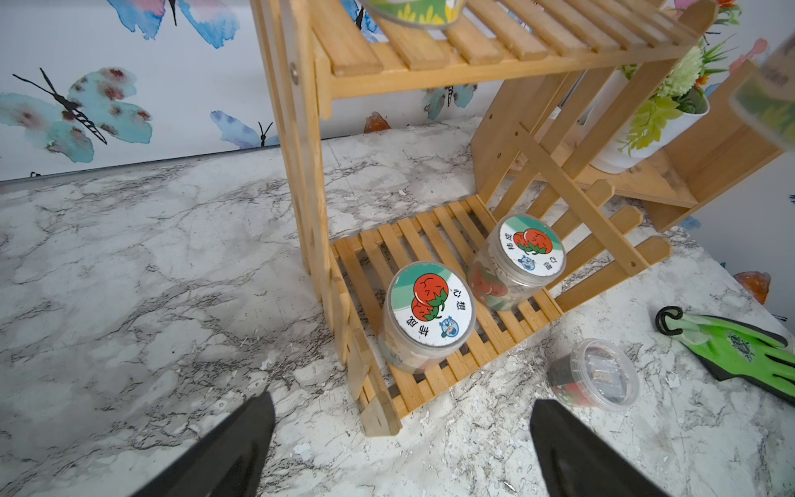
Q1. What is the separation between the fingertips and the jar at (429, 304)? Reply in plain English.
A1. The jar at (429, 304) is 0.155 meters away.

